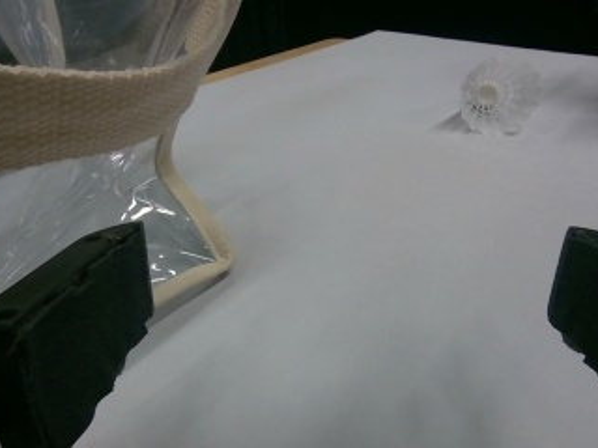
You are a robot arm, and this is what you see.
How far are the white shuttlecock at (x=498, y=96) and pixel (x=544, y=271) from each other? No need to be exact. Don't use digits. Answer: nineteen centimetres
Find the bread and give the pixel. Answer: bread not found
